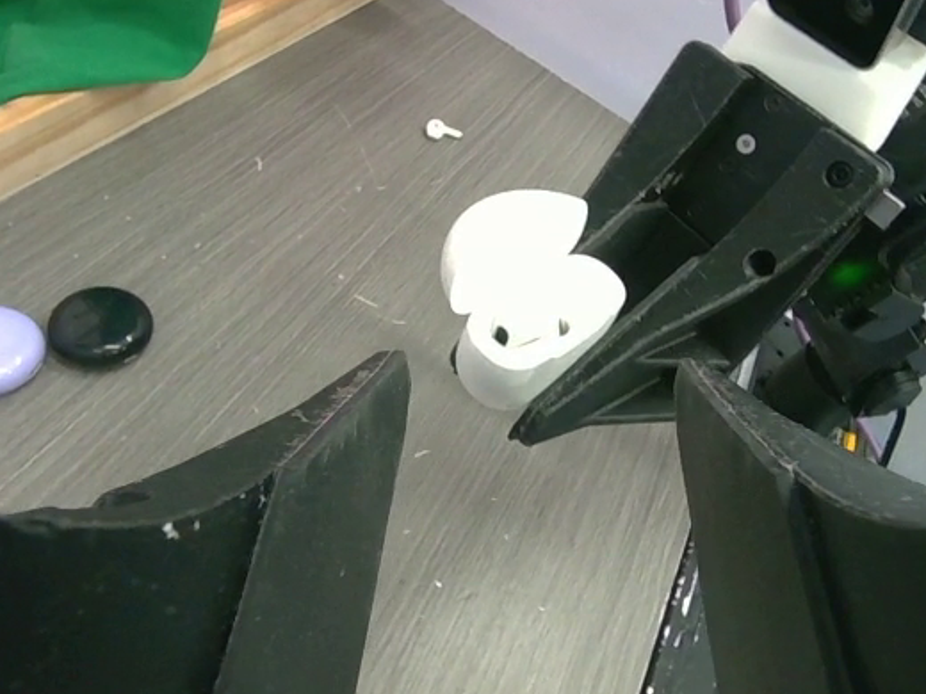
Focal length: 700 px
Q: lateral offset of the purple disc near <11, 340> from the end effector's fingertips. left by 26.8 centimetres
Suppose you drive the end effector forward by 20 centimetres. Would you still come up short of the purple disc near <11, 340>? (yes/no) no
